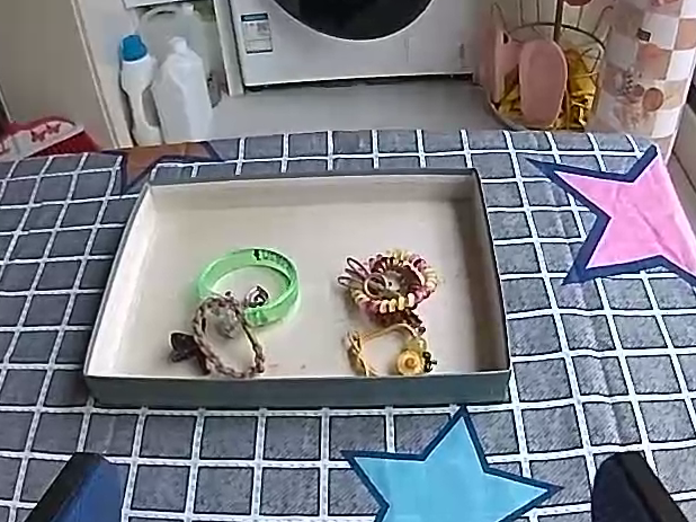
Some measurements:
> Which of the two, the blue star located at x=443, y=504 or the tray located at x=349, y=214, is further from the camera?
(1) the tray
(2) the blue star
1
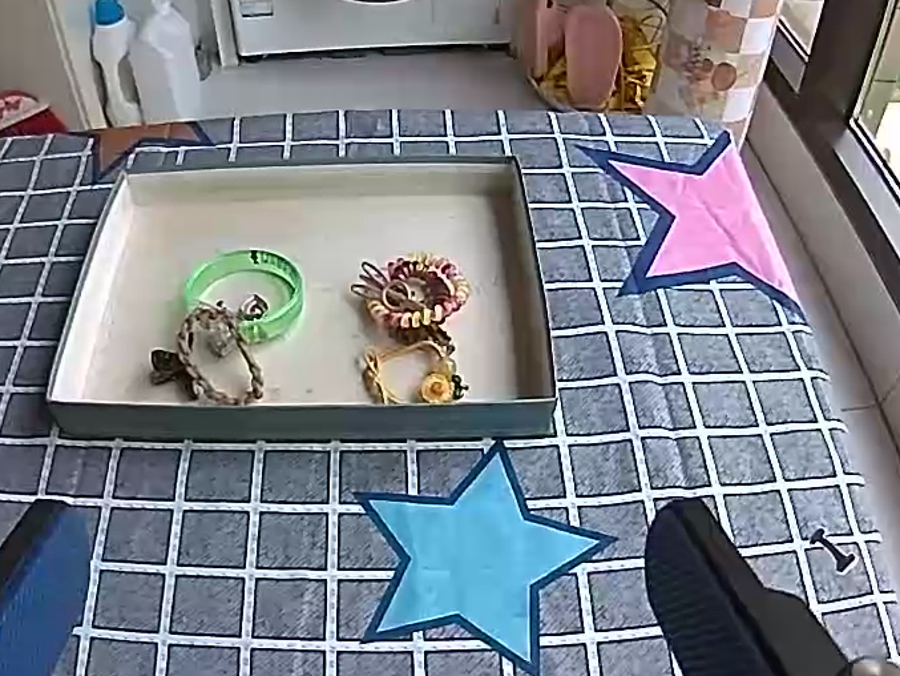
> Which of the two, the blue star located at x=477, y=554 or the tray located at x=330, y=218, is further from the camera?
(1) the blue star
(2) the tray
2
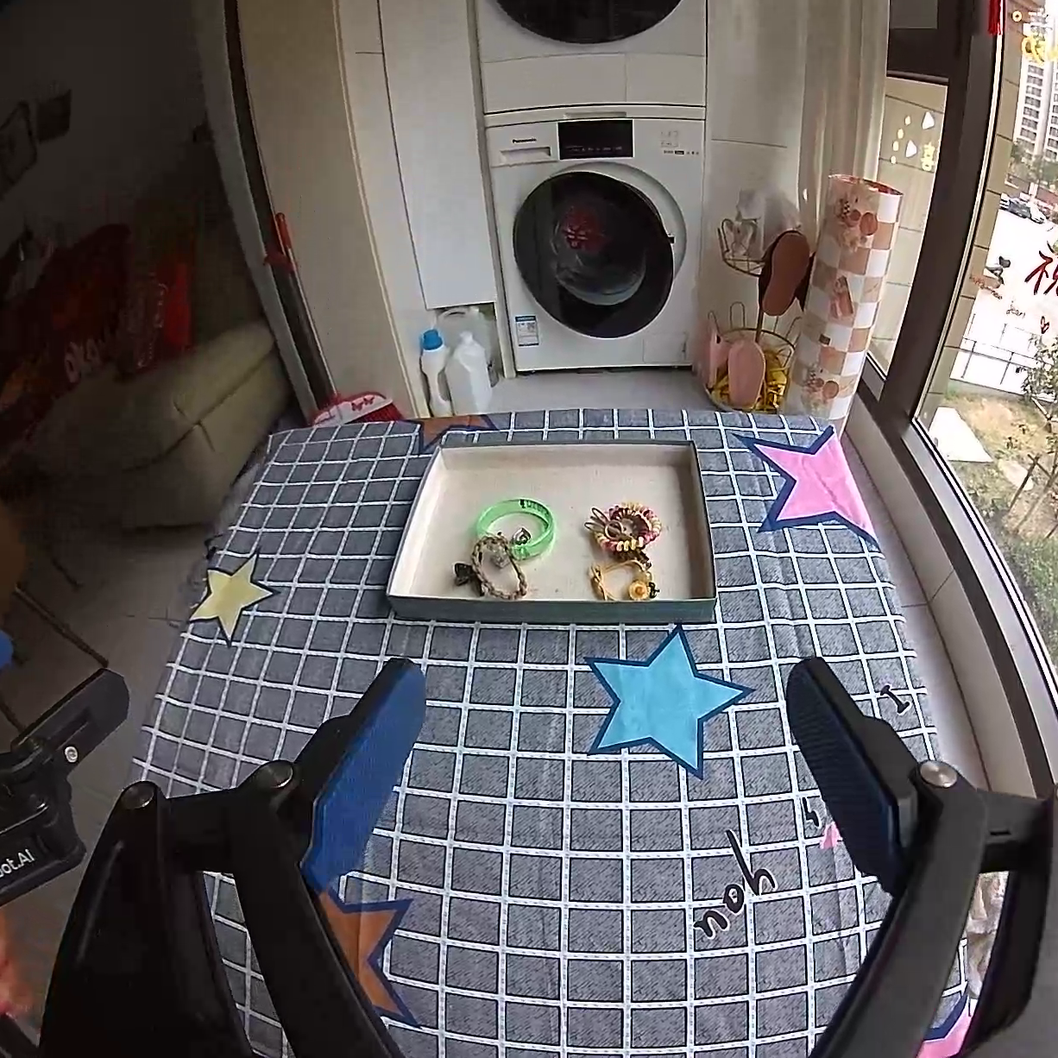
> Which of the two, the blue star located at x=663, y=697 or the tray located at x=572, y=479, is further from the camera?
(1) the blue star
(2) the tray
2
